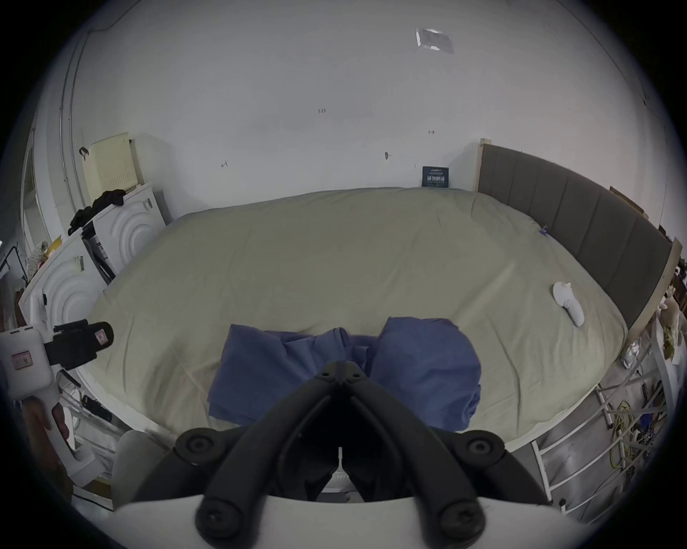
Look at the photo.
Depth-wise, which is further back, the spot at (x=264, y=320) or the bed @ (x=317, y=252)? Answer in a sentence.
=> The bed @ (x=317, y=252) is more distant.
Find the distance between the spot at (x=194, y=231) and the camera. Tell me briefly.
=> Estimated at 81.3 cm.
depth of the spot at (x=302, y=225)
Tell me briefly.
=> 70.0 cm or so.
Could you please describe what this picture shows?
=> A wide, rounded view shows a black gripper in front of a bed with a pale greenish sheet, with blue fabric and a small white item on it, a grey padded headboard on the right and a white wall behind.
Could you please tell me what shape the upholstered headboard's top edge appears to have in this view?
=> The headboard's top edge looks curved in this view.
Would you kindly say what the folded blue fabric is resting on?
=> The folded blue fabric is resting on the bed.
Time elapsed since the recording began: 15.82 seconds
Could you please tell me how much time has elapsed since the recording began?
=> 15.82 seconds
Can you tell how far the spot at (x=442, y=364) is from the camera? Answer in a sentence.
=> I'd estimate 22.6 cm.
